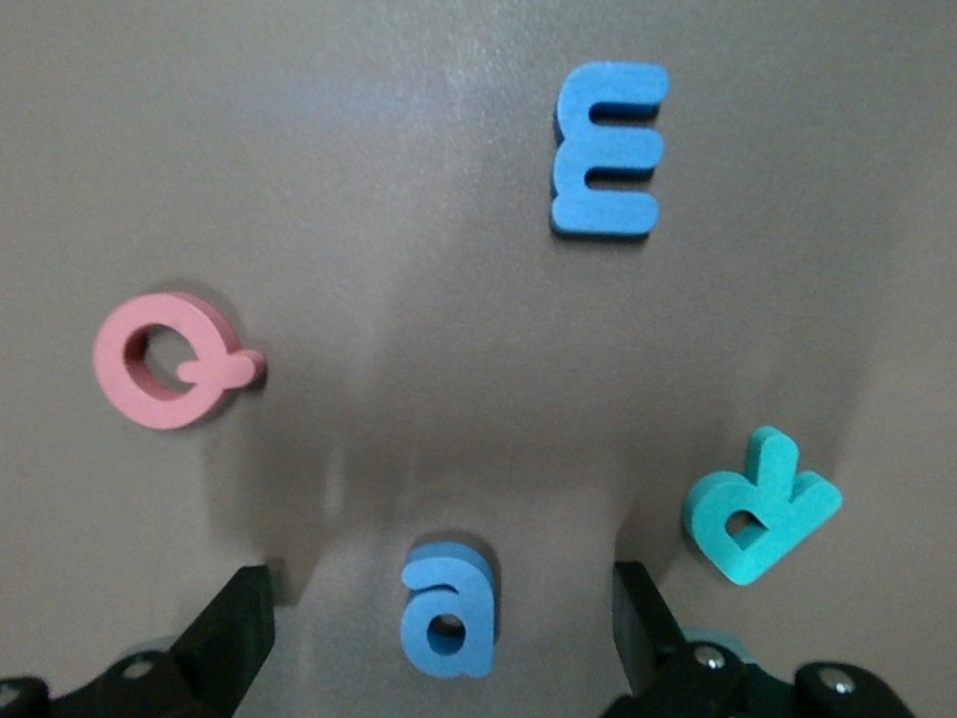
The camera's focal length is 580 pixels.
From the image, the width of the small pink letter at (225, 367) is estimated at 33 millimeters.
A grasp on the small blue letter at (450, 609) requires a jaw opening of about 21 millimeters.
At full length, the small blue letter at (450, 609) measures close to 32 millimeters.
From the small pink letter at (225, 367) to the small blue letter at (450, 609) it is 79 millimeters.
